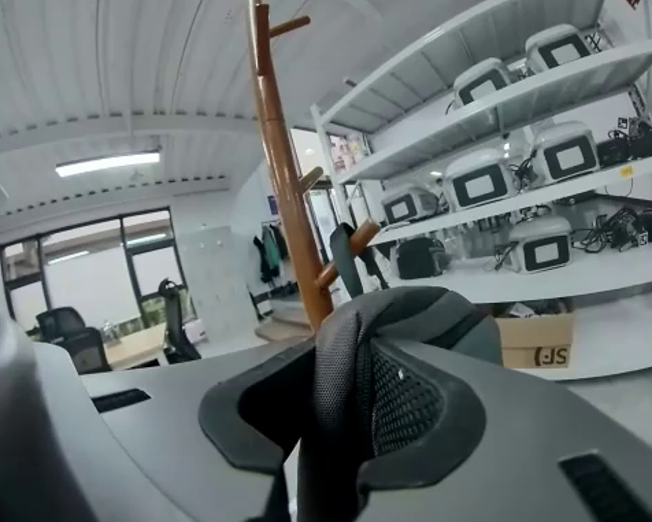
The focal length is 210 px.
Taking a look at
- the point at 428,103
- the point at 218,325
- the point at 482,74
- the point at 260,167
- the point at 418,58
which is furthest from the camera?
the point at 260,167

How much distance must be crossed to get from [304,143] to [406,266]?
19.370 feet

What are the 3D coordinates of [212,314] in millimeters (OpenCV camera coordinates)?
(-1868, 911, 3238)

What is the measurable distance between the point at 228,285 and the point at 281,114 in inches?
143.11

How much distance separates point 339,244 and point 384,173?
1.324 m

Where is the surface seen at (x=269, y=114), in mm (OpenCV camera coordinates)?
(-71, -173, 208)

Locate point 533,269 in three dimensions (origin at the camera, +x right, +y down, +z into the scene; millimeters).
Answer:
(939, 68, 692)

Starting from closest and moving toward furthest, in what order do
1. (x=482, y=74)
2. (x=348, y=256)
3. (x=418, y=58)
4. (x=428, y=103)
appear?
(x=348, y=256) < (x=482, y=74) < (x=418, y=58) < (x=428, y=103)

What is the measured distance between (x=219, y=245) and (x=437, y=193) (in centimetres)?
333.5

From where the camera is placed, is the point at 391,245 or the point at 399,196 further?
the point at 391,245

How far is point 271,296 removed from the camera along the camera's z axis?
166.24 inches

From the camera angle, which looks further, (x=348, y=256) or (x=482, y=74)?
(x=482, y=74)

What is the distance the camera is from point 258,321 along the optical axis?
12.085 feet

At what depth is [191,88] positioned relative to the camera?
1.408m

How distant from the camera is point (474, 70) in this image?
1.843 feet

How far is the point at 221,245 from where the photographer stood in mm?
3361

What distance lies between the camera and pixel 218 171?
11.213 ft

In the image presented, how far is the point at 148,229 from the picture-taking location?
314.1cm

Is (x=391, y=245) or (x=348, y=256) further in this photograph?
(x=391, y=245)

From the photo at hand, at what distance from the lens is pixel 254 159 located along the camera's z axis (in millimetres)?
3086

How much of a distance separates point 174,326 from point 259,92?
6.224 ft

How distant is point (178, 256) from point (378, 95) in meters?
4.028

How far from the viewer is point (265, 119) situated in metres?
0.211
